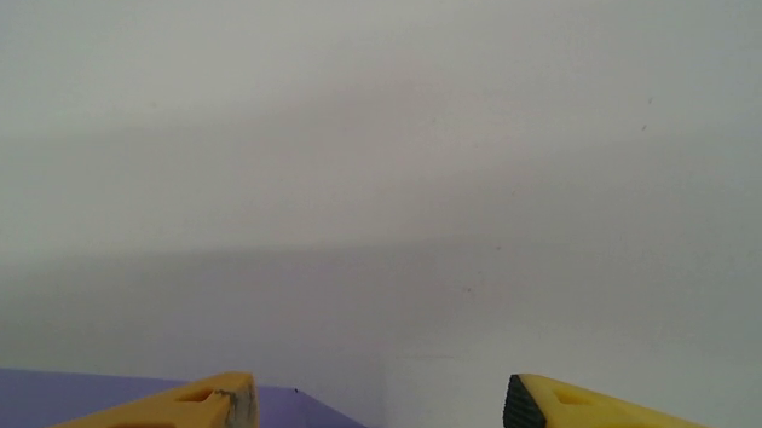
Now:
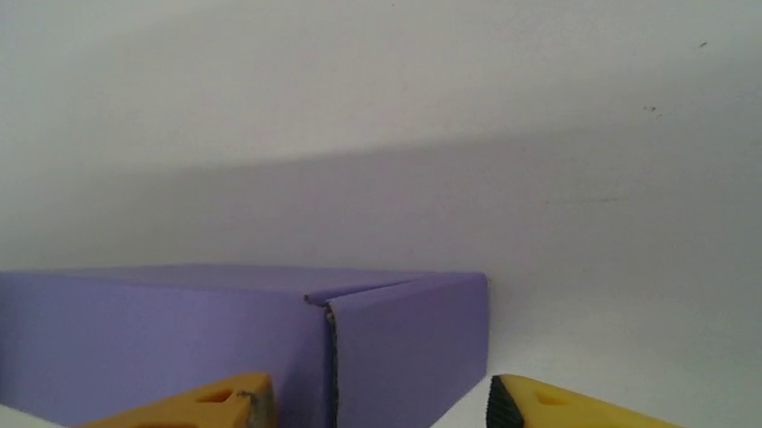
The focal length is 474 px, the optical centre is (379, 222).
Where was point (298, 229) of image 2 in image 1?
[174, 372]
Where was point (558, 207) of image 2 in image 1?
[403, 362]
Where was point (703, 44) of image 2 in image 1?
[497, 249]
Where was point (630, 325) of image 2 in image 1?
out of view
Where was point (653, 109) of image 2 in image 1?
[467, 291]
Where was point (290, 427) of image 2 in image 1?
moved
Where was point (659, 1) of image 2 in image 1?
[470, 215]
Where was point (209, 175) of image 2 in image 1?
[80, 313]
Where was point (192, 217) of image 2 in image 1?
[54, 355]
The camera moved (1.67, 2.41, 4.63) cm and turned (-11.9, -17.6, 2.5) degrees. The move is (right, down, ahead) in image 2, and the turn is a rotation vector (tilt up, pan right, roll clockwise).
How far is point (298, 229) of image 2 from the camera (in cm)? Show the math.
Same point in image 1: (174, 372)
Lens distortion: small
Corrected for the turn = (174, 372) rotated by (11.9, 17.6, -2.5) degrees = (340, 266)
Shift in x = 340 - 298 = 42 px
Pixels from centre = 340 - 379 = -39 px
Depth = (focal length * move right - pixels from centre * move ahead) / shift = (474 * 1.67 - (-39) * 4.63) / 42 = (791.58 - (-180.57)) / 42 = 972.15 / 42 = 23.1 cm
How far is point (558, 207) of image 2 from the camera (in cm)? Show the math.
Same point in image 1: (403, 362)
Lens distortion: small
Corrected for the turn = (403, 362) rotated by (11.9, 17.6, -2.5) degrees = (557, 260)
Shift in y = 260 - 207 = 53 px
Pixels from centre = 260 - 222 = 38 px
Depth = (focal length * move down - pixels from centre * move ahead) / shift = (474 * 2.41 - 38 * 4.63) / 53 = (1142.34 - 175.94) / 53 = 966.4 / 53 = 18.2 cm
